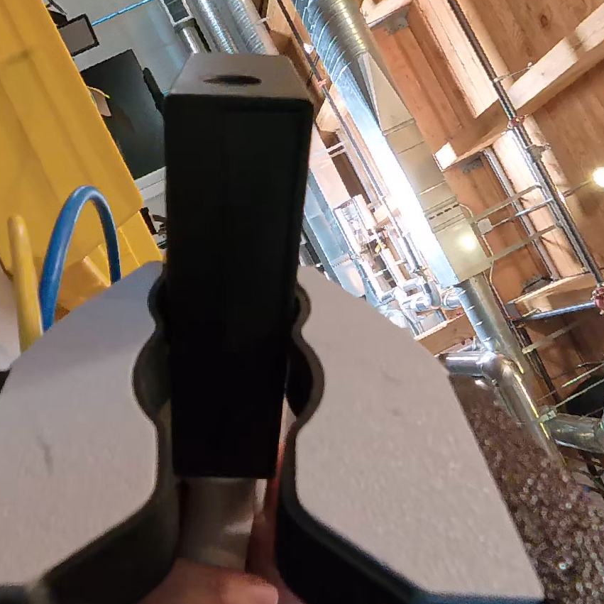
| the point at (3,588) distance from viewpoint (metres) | 0.06 |
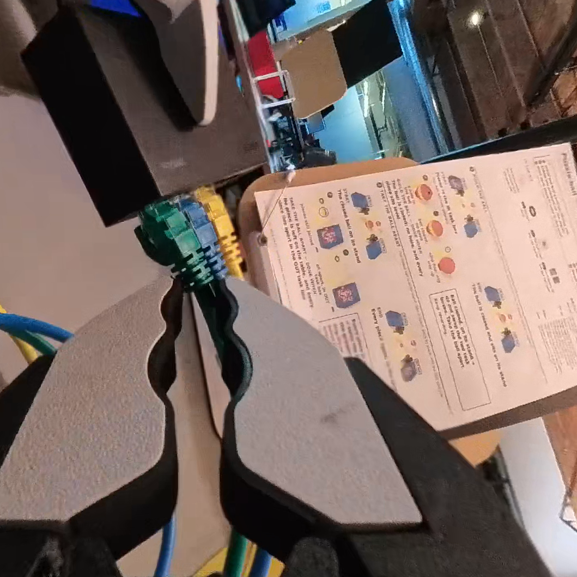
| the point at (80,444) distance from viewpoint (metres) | 0.07 |
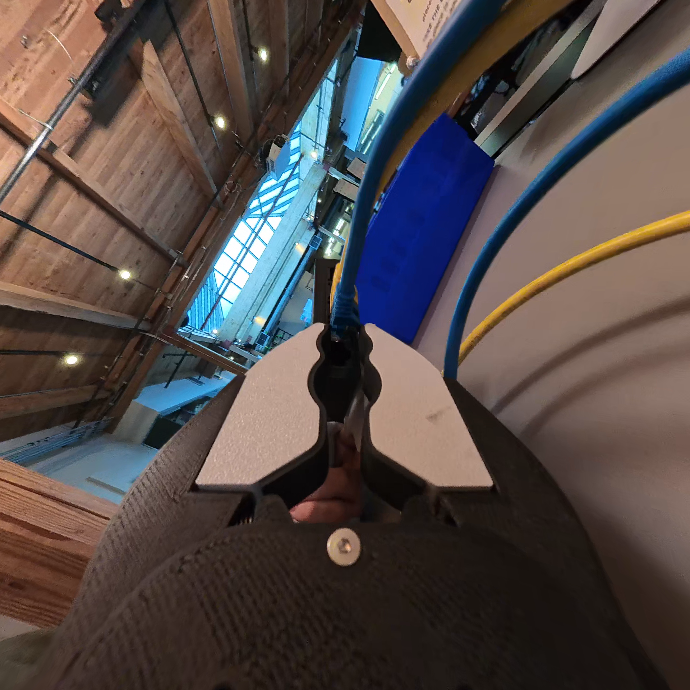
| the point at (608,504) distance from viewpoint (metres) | 0.09 |
